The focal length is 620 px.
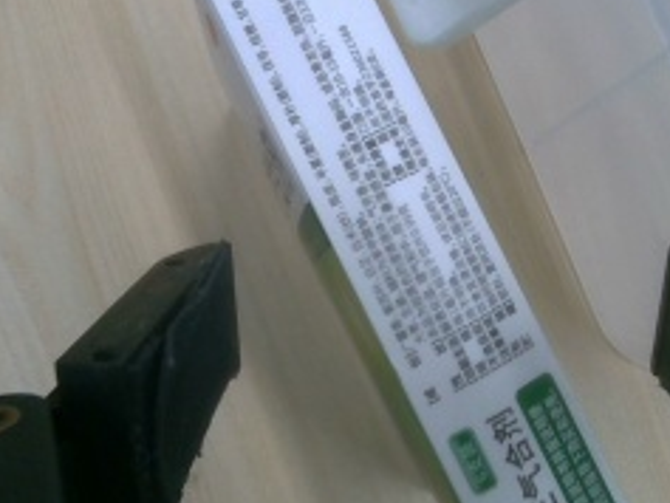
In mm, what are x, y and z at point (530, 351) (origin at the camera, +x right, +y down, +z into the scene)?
(35, 18, 108)

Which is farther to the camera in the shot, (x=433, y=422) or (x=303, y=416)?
(x=303, y=416)

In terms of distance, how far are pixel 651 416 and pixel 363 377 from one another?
103 millimetres

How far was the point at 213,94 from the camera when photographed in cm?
20.4

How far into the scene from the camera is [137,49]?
0.203 metres

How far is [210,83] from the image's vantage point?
0.204 m

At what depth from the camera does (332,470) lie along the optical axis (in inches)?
7.82

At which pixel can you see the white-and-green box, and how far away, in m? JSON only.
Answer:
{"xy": [414, 250], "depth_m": 0.107}

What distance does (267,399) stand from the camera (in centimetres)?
19.8

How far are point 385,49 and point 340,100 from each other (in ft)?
0.041

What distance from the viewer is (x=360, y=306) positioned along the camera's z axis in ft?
0.361

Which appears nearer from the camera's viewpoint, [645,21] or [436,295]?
[436,295]

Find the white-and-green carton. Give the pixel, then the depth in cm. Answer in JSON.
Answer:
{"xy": [400, 196], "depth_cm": 10.7}

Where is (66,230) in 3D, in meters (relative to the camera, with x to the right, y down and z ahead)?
(-0.082, -0.007, 0.197)

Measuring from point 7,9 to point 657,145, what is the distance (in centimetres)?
22.5

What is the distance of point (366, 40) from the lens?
108 mm

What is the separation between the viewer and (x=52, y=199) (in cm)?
19.7

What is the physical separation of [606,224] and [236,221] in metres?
0.128
